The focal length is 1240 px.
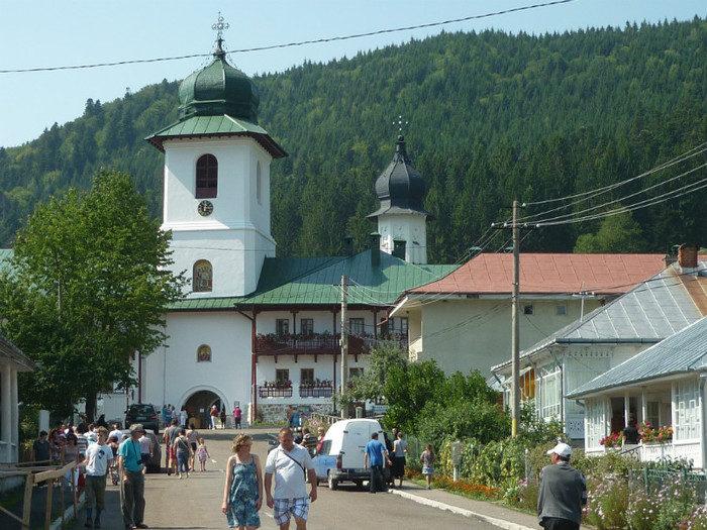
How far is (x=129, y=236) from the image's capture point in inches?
2016

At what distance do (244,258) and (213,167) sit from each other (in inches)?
209

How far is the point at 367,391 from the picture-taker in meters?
48.7

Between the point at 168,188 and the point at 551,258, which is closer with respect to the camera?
the point at 551,258

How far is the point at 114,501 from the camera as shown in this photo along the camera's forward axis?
82.2 feet

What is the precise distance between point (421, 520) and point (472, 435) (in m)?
12.4

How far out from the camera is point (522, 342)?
1977 inches

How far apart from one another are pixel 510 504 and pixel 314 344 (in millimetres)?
42446

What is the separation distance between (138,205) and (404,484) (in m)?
25.4

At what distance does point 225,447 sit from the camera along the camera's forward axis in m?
45.8

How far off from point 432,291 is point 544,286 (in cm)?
465

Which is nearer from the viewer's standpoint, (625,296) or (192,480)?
(192,480)

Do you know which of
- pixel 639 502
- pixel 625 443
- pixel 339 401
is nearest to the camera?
pixel 639 502

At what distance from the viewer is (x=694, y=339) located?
24703 mm

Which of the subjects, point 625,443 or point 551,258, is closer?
point 625,443

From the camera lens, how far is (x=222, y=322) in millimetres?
67125

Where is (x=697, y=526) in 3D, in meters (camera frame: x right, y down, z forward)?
(4.42, 3.36, 15.98)

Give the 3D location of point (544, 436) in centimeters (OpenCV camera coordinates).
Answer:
(464, 416, 3014)

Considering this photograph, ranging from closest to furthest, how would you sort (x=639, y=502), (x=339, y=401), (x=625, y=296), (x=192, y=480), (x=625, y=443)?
(x=639, y=502)
(x=625, y=443)
(x=192, y=480)
(x=625, y=296)
(x=339, y=401)

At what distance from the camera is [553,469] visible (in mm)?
13289

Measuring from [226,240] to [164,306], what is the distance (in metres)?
14.4

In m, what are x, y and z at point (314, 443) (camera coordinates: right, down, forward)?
(-1.14, 5.24, 36.44)

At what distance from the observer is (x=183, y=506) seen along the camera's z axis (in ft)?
74.4
